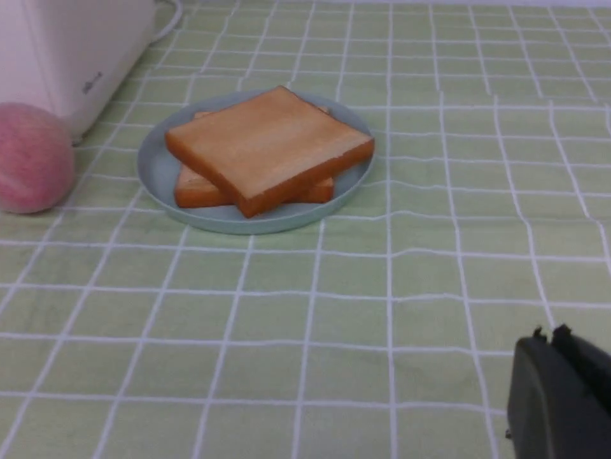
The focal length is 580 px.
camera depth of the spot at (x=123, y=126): 526 millimetres
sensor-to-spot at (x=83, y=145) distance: 505 millimetres
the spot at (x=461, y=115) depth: 518 millimetres
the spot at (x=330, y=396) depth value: 300 millimetres
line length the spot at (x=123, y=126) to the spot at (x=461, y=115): 304 millimetres
